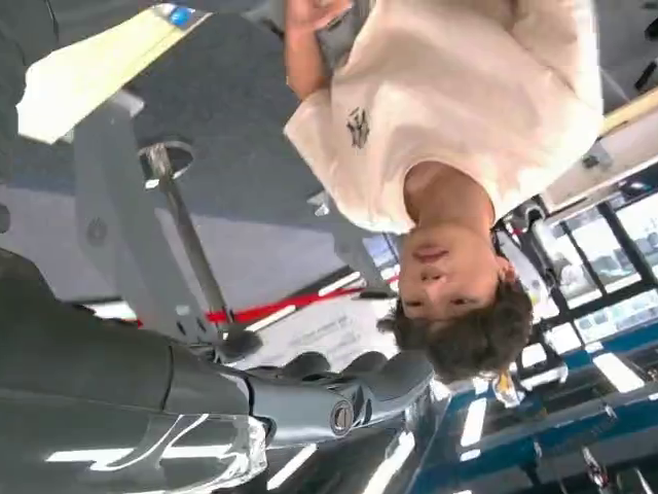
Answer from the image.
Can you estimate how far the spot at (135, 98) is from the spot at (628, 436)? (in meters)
3.85 m
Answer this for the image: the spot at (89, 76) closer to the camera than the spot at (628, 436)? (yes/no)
yes
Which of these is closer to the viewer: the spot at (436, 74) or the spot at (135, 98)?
the spot at (436, 74)
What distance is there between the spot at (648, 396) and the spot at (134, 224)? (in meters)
3.79 m
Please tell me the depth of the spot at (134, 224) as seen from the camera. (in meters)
1.43 m
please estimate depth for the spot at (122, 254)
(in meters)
1.38 m
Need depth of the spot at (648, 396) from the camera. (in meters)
3.38 m
